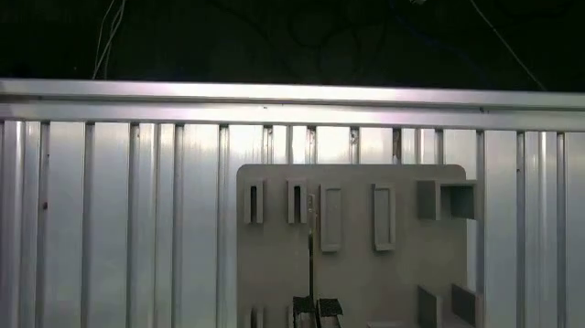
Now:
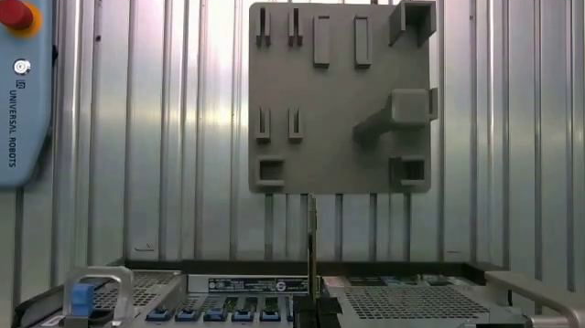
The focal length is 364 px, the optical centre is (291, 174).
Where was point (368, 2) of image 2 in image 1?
[389, 158]
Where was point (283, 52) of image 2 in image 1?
[281, 233]
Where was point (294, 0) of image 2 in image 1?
[295, 160]
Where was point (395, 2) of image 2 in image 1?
[423, 157]
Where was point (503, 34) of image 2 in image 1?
[557, 194]
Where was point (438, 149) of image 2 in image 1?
out of view
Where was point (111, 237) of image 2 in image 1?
out of view
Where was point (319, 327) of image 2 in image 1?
on the gripper
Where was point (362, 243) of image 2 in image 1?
out of view
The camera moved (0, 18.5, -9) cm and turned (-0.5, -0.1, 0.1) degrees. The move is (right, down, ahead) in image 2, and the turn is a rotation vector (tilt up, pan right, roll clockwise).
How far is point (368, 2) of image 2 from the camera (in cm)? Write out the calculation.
Match in image 1: (389, 158)
Lens distortion: small
With the camera's turn undone = (389, 158) rotated by (0.5, 0.1, -0.1) degrees = (390, 155)
Disparity in y = 155 - 2 = 153 px
Pixels from centre = 155 - 174 = -19 px
Depth = (focal length × move down - pixels from centre × move ahead) / disparity = (364 × 18.5 - (-19) × (-9)) / 153 = (6734 - 171) / 153 = 6563 / 153 = 42.9 cm
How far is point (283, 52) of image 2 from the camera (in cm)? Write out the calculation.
Match in image 1: (281, 233)
Lens distortion: small
With the camera's turn undone = (281, 233) rotated by (0.5, 0.1, -0.1) degrees = (282, 230)
Disparity in y = 230 - 52 = 178 px
Pixels from centre = 230 - 174 = 56 px
Depth = (focal length × move down - pixels from centre × move ahead) / disparity = (364 × 18.5 - 56 × (-9)) / 178 = (6734 - (-504)) / 178 = 7238 / 178 = 40.7 cm
